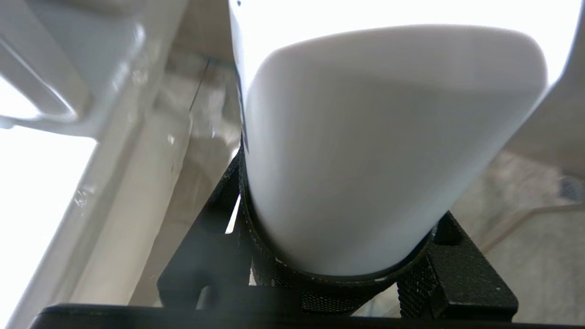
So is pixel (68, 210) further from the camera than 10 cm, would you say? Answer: Yes.
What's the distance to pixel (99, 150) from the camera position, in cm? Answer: Pixel (99, 150) sits about 22.9 cm away.
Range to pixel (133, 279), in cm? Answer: Around 50.5 cm.
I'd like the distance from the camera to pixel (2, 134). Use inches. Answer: About 8.0 in from the camera.
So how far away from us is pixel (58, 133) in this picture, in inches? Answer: Pixel (58, 133) sits about 8.5 in away.
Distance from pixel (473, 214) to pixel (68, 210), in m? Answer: 0.733 m
